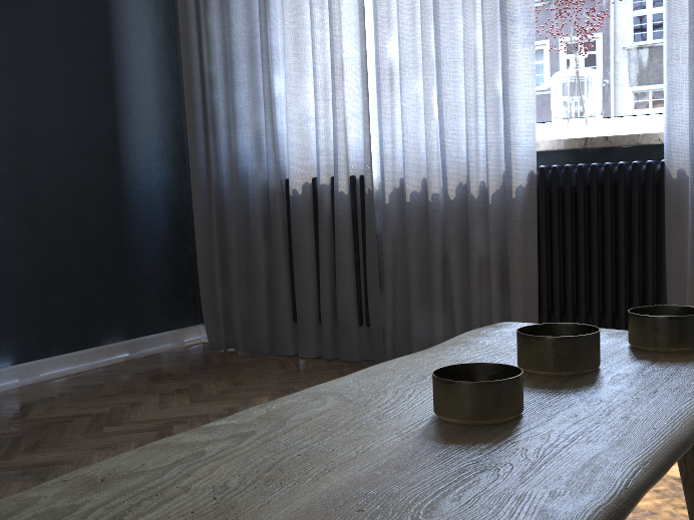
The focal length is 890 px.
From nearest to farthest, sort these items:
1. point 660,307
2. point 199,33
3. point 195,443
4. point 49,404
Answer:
1. point 195,443
2. point 660,307
3. point 49,404
4. point 199,33

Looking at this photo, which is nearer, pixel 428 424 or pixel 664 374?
pixel 428 424

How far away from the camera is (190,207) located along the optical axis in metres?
4.21

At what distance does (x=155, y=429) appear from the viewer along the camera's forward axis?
8.83 ft

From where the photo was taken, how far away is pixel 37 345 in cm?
353

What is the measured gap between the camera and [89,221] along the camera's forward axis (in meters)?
3.74

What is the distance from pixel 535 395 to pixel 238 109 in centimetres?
328

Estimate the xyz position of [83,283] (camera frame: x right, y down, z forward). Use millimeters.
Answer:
(-1084, 97, 3711)

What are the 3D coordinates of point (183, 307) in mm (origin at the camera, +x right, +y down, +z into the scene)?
(-764, 221, 4175)

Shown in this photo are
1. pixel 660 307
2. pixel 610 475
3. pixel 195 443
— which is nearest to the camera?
pixel 610 475

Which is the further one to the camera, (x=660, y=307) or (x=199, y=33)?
(x=199, y=33)

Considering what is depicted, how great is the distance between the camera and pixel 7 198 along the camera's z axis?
135 inches

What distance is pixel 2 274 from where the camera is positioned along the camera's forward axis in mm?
3406

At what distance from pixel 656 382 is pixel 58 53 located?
3.37 m

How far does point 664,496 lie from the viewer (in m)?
1.91

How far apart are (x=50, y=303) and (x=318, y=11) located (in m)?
1.56

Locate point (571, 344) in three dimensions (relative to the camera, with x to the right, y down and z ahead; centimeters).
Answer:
(18, 7, 72)

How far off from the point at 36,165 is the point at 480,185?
67.9 inches

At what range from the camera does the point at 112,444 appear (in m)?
2.55

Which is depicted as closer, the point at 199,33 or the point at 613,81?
the point at 613,81

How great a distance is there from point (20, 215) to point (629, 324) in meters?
3.05

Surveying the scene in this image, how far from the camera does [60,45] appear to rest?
143 inches

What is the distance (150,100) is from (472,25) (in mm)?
1603
